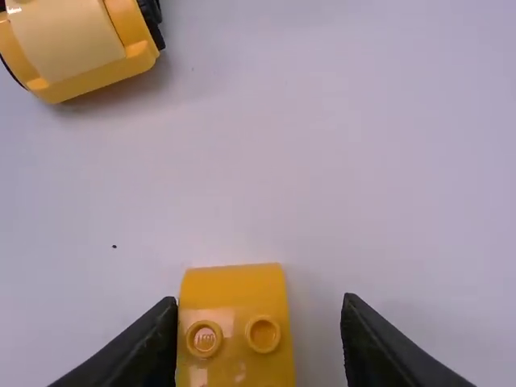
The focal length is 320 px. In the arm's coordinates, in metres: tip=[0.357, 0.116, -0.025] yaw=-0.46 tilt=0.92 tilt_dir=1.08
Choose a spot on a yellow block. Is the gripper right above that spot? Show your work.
Yellow block: pixel (234, 294)
Going straight down, the gripper lands at: (261, 313)
Error right in the picture: about -0.008 m
Error up in the picture: about 0.004 m
Picture right, in the arm's axes = (cos(yaw), sin(yaw)) = (cos(-0.46), sin(-0.46)) = (0.896, -0.444)
Picture up, in the arm's axes = (-sin(yaw), cos(yaw)) = (0.444, 0.896)
Move = error right * picture right + error up * picture up = -0.008 * (0.896, -0.444) + 0.004 * (0.444, 0.896) = (-0.005, 0.007) m
New position = tip + move = (0.357, 0.116) + (-0.005, 0.007) = (0.352, 0.123) m
Distance to move = sqrt((-0.005)^2 + 0.007^2) = 0.009 m
Lined up (within 0.02 m)? 0.009 < 0.02, so yes
